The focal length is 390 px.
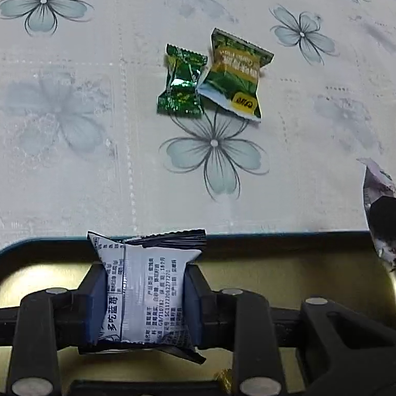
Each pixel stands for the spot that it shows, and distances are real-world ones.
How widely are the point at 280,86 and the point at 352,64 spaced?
120 millimetres

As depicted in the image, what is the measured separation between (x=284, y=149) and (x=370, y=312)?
146 millimetres

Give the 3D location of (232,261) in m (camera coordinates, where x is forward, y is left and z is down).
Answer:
(0.243, -0.022, 0.040)

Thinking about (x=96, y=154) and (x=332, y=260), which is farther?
(x=332, y=260)

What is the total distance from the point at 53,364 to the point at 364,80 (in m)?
0.405

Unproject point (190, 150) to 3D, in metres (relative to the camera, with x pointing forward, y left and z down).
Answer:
(0.270, 0.005, -0.033)

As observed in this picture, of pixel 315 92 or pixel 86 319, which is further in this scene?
pixel 315 92

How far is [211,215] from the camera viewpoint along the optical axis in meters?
0.258

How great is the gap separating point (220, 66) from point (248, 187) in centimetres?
9.4

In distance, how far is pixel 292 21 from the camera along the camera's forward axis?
1.220 feet

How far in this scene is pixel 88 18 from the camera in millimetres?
282

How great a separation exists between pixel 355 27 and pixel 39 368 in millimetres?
480

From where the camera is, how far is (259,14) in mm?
356

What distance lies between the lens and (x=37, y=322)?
8.3 centimetres

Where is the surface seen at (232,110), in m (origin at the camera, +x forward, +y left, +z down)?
(0.285, -0.027, -0.065)

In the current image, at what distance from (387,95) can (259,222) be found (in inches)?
9.41

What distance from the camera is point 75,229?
0.223 meters

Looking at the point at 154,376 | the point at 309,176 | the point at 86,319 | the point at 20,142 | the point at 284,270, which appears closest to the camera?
the point at 86,319

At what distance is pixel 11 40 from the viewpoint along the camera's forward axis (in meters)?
0.250

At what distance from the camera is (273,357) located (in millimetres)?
73

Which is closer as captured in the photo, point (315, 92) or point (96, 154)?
point (96, 154)

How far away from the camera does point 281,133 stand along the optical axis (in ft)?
1.003

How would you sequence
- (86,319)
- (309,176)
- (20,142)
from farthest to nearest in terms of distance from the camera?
(309,176)
(20,142)
(86,319)
